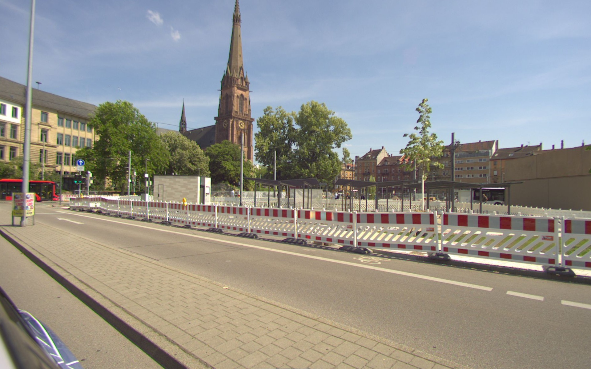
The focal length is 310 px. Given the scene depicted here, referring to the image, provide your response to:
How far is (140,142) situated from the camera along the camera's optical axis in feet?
214

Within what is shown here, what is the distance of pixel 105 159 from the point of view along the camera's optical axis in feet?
212

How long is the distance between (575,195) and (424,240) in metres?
14.9

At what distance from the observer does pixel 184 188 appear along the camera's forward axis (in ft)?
79.6

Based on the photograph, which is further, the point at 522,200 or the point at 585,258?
the point at 522,200

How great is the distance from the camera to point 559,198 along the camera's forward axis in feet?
65.2

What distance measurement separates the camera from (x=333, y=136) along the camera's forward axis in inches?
2366

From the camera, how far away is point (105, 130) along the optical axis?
61941 mm

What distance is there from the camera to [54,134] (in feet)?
229

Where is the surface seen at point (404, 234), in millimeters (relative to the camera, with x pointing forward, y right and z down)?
(14071, 5223, 2274)

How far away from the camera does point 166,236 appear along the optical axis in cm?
1087

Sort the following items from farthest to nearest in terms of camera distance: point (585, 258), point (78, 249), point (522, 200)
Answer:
point (522, 200)
point (585, 258)
point (78, 249)

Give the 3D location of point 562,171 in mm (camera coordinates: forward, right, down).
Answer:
(19627, 17330, -764)

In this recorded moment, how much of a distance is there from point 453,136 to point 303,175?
3451 centimetres

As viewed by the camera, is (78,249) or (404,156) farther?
(404,156)

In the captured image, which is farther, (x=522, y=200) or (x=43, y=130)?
(x=43, y=130)

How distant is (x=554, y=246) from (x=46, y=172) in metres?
74.0

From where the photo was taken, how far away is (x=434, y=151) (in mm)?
13000

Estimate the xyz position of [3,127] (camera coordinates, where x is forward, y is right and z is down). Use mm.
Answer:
(61828, -57803, -10962)

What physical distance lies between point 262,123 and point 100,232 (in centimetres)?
5461

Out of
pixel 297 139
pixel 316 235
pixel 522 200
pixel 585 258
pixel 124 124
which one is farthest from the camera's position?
pixel 124 124

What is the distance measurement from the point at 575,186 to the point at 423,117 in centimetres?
1276

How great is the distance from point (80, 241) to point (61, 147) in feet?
262
